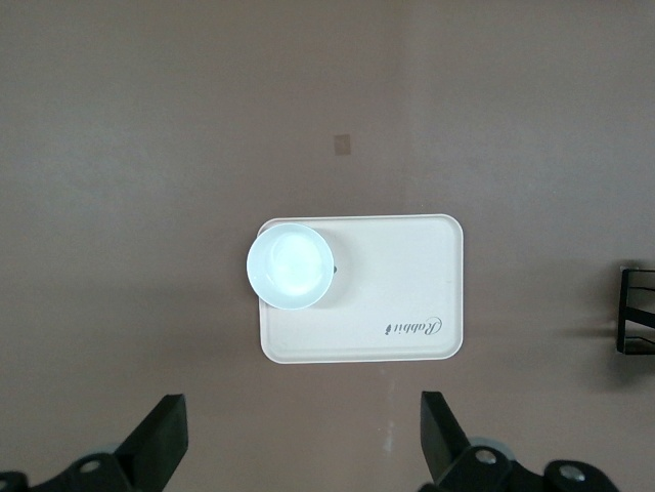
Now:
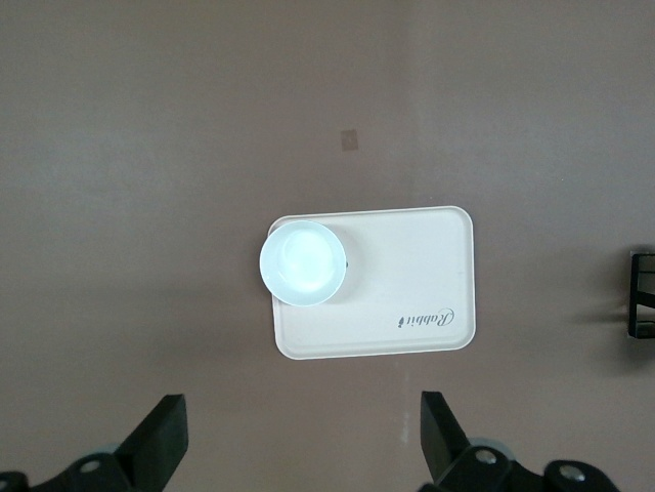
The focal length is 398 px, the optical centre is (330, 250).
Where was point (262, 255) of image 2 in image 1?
[250, 257]
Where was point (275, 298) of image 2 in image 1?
[262, 301]
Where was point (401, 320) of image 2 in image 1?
[388, 327]
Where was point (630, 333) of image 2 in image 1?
[619, 349]
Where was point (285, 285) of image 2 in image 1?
[272, 288]
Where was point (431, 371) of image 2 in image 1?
[417, 380]
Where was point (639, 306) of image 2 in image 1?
[627, 322]
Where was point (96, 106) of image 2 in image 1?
[90, 101]
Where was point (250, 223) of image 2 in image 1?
[239, 224]
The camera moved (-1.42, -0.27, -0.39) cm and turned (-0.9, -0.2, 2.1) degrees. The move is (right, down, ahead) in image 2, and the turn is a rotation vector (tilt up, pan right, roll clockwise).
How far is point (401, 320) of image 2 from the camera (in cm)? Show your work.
Same point in image 1: (388, 327)
Lens distortion: small
With the camera's turn undone = (388, 327) rotated by (0.9, 0.2, -2.1) degrees = (392, 318)
Disparity in x = 392 - 401 = -9 px, too small to triangulate
Depth ~ 60.7 cm
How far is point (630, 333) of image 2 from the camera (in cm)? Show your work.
Same point in image 1: (619, 349)
Lens distortion: small
With the camera's turn undone = (619, 349) rotated by (0.9, 0.2, -2.1) degrees = (623, 332)
Disparity in x = 623 - 630 = -7 px, too small to triangulate
Depth ~ 60.7 cm
